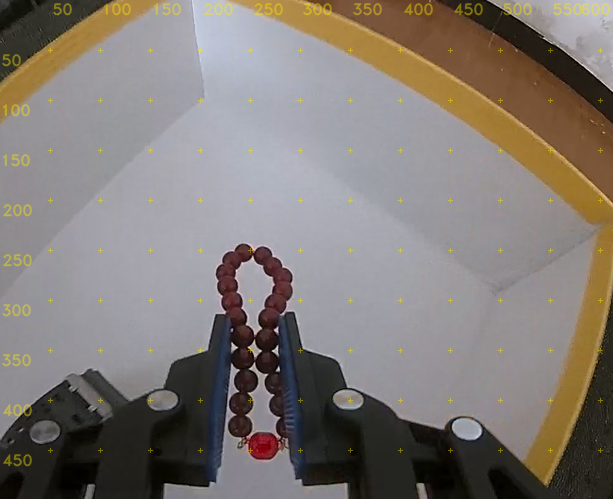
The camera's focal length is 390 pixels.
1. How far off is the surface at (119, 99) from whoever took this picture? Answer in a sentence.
The photo places the surface at (119, 99) at a depth of 17.7 centimetres.
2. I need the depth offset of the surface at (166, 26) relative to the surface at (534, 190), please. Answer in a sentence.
With the surface at (534, 190) set to zero depth, the surface at (166, 26) sits at 2.6 centimetres.
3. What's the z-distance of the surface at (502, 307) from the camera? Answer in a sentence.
In this image, the depth of the surface at (502, 307) is roughly 20.1 centimetres.
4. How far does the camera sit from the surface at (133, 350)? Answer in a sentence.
From the lens, the surface at (133, 350) is about 18.0 centimetres away.
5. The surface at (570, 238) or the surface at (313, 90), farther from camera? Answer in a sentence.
Measured from the camera, the farther of the surface at (570, 238) and the surface at (313, 90) is the surface at (313, 90).
